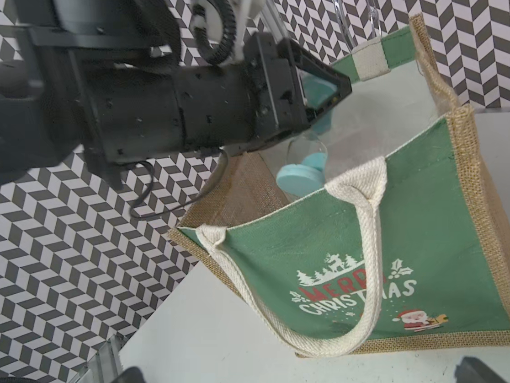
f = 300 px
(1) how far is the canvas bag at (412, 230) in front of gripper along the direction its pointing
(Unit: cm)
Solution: 12.4
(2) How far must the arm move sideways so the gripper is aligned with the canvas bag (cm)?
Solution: right 9.1
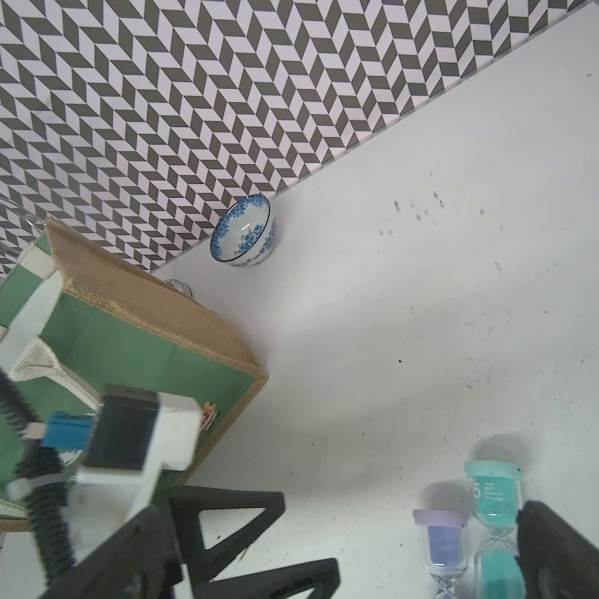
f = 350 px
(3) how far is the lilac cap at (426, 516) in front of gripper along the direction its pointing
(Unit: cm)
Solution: 13.2
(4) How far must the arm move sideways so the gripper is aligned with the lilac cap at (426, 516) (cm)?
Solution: right 8.5
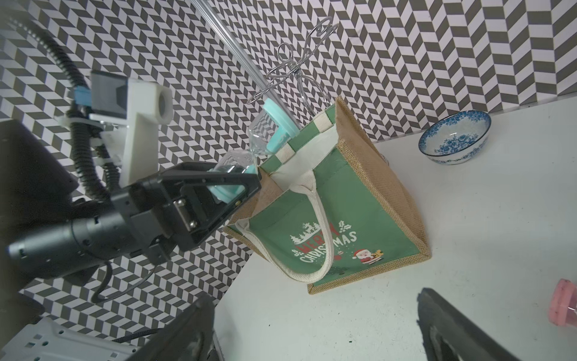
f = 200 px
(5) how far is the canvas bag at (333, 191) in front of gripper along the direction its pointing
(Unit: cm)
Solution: 17.6
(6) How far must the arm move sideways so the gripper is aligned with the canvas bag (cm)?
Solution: right 3.9
